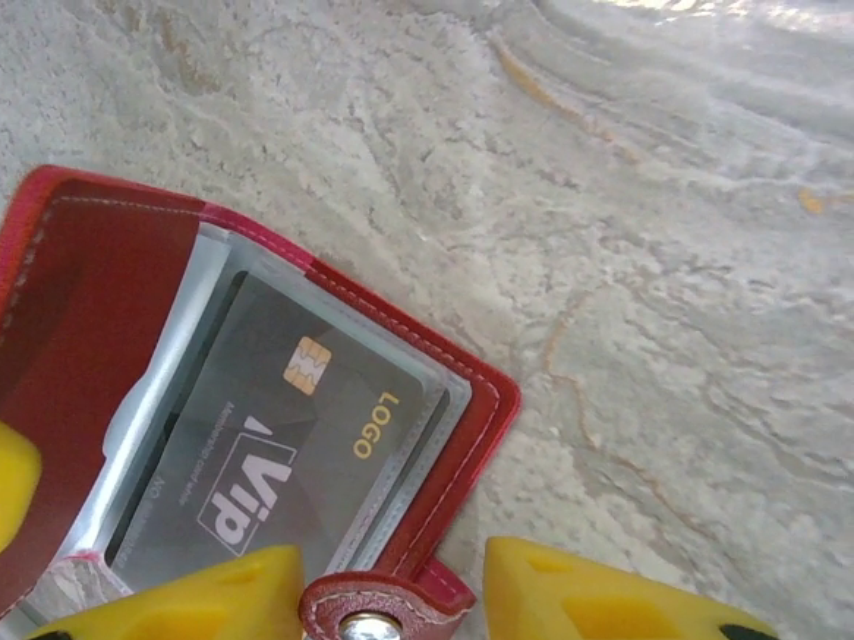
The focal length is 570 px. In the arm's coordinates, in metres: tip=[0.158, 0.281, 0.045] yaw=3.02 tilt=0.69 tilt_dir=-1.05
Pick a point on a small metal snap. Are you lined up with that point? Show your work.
Small metal snap: pixel (371, 633)
Where the gripper would land if lowered straight down: (393, 568)
Error right in the picture ≈ -0.003 m
Error up in the picture ≈ -0.009 m
Picture right, in the arm's axes = (cos(yaw), sin(yaw)) = (cos(3.02), sin(3.02)) = (-0.993, 0.121)
Picture up, in the arm's axes = (-sin(yaw), cos(yaw)) = (-0.121, -0.993)
Move = error right * picture right + error up * picture up = -0.003 * (-0.993, 0.121) + (-0.009) * (-0.121, -0.993) = (0.004, 0.009) m
Goal = tip + move = (0.158, 0.281) + (0.004, 0.009) = (0.162, 0.290) m
Distance to move = sqrt(0.004^2 + 0.009^2) = 0.010 m
Lined up (within 0.02 m)? 0.010 < 0.02, so yes
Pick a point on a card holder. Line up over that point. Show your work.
Card holder: pixel (94, 249)
Where the gripper would land if lowered straight down: (393, 568)
Error right in the picture ≈ -0.042 m
Error up in the picture ≈ 0.053 m
Picture right, in the arm's axes = (cos(yaw), sin(yaw)) = (cos(3.02), sin(3.02)) = (-0.993, 0.121)
Picture up, in the arm's axes = (-sin(yaw), cos(yaw)) = (-0.121, -0.993)
Move = error right * picture right + error up * picture up = -0.042 * (-0.993, 0.121) + 0.053 * (-0.121, -0.993) = (0.035, -0.058) m
Goal = tip + move = (0.158, 0.281) + (0.035, -0.058) = (0.193, 0.223) m
Distance to move = sqrt(0.035^2 + (-0.058)^2) = 0.068 m
Already lined up (within 0.02 m)? 0.068 >= 0.02, so no
